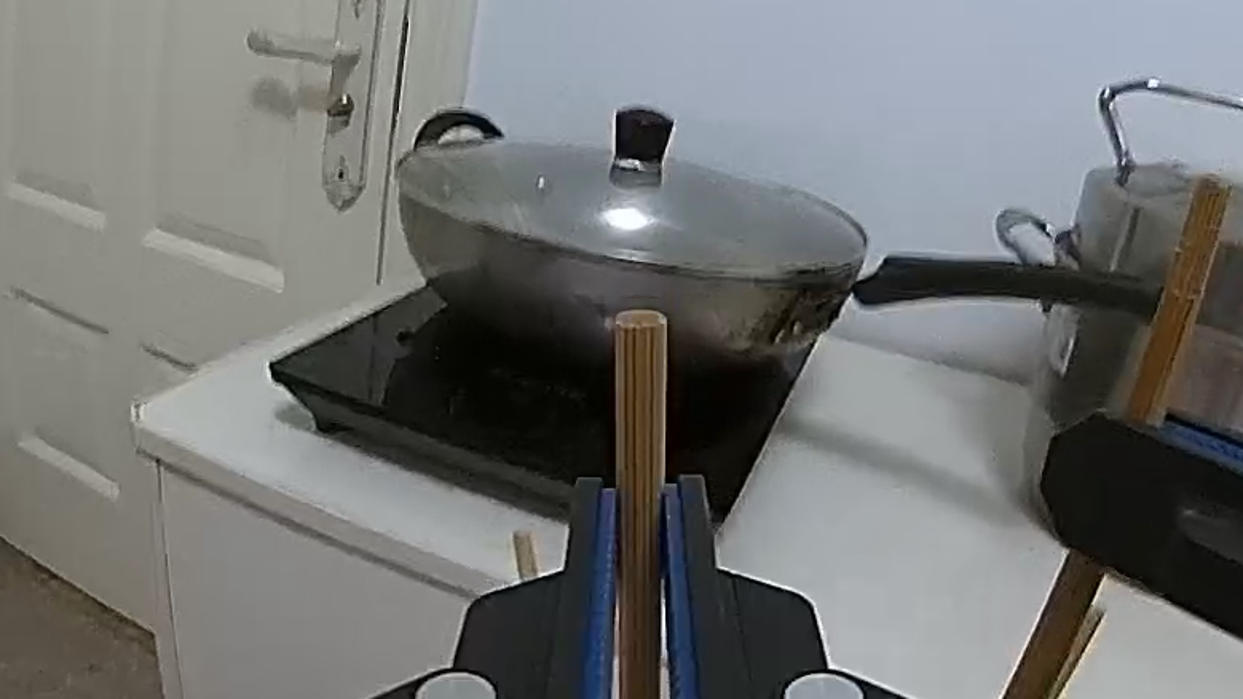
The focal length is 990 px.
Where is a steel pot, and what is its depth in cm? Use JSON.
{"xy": [538, 238], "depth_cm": 53.1}
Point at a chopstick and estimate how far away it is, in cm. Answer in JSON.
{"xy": [1061, 634], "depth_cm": 12.2}
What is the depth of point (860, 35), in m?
0.839
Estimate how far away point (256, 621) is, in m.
0.535
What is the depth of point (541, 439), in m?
0.530
